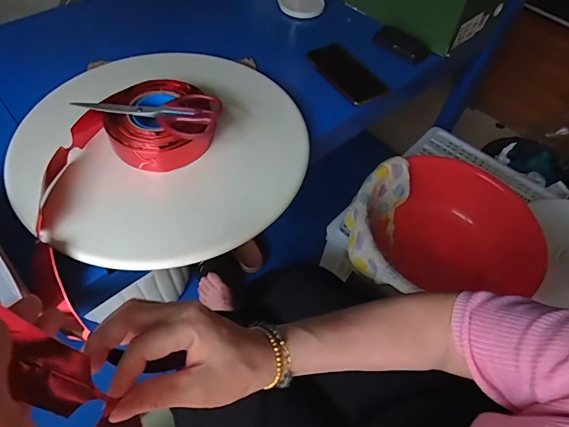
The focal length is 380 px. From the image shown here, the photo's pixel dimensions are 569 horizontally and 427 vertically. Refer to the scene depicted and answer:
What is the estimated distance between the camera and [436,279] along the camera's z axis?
803 mm

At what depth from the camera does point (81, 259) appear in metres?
0.441

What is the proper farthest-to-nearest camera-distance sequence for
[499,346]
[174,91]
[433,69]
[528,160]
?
[528,160]
[433,69]
[174,91]
[499,346]

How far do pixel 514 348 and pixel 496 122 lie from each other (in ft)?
5.049

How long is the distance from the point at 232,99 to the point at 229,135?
0.068 m

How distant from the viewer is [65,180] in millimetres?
502

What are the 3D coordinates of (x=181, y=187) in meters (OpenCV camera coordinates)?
(-0.140, -0.036, 0.514)

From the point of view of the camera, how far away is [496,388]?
0.305 meters

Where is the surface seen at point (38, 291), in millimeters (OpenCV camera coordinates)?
(-272, 86, 420)

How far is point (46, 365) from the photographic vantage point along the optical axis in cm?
21.0

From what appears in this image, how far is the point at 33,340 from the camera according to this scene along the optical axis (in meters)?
0.211

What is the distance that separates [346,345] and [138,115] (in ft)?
1.306

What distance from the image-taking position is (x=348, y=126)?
0.749 meters

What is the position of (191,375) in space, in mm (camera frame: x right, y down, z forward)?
(-62, 108, 254)

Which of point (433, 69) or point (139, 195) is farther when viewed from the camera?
point (433, 69)

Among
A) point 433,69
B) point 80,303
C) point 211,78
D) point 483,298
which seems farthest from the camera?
point 433,69

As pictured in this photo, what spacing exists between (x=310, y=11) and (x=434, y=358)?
746mm

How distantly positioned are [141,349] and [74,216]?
0.290 m

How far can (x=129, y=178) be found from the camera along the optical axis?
50.0cm

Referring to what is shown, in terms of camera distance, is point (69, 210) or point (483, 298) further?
point (69, 210)

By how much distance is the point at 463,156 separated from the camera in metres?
0.927

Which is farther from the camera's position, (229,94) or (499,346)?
(229,94)

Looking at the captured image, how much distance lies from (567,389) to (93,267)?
45.5 centimetres
